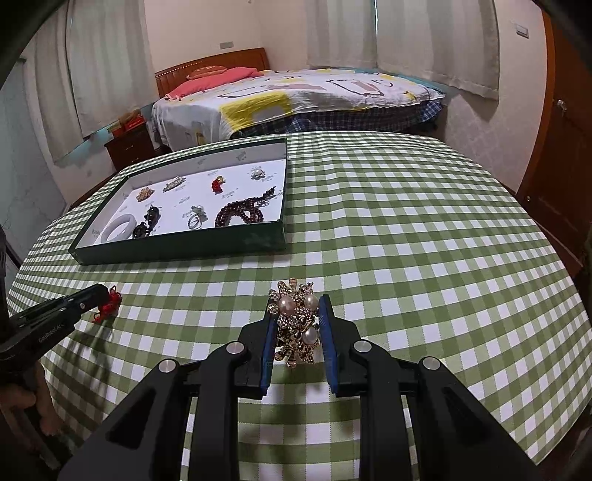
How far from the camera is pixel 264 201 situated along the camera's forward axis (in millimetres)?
265

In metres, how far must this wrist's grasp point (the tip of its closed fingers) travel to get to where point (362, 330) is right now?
0.054

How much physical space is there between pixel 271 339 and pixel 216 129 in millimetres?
617

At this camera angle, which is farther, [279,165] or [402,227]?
[279,165]

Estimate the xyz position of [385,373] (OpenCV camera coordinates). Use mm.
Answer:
(27, 40, 60)

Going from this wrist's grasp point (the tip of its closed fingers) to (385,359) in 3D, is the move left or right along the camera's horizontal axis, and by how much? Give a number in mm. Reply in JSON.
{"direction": "right", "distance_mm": 28}

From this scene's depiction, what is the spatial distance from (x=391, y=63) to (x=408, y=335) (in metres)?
1.810

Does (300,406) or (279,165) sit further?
(279,165)

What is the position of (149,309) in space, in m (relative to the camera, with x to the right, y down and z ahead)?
(-0.141, 0.058, 0.174)

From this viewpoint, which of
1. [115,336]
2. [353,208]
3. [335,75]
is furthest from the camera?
[335,75]

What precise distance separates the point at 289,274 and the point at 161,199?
0.864 feet

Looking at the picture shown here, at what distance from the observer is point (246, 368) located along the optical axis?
0.069m

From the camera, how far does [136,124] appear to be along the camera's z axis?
148.9 cm

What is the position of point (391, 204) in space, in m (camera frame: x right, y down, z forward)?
(0.108, -0.052, 0.248)

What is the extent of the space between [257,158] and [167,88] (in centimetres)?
240.4

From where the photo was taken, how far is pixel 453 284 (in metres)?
0.165

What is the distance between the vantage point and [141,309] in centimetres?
17.4

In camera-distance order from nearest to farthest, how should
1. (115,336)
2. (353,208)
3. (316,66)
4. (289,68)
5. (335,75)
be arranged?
(115,336), (353,208), (335,75), (316,66), (289,68)

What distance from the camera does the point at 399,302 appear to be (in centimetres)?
16.2

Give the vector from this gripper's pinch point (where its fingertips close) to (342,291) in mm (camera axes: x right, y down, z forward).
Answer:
(33, -2, 46)

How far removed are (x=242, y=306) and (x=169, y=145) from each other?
1.741m

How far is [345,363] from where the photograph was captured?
2.79 inches

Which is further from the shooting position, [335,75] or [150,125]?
[150,125]

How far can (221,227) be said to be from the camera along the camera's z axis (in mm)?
185

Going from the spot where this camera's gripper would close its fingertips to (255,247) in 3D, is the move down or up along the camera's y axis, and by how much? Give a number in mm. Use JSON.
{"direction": "up", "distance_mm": 37}

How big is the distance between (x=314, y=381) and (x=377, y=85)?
49.44 inches

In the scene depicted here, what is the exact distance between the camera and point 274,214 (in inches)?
9.68
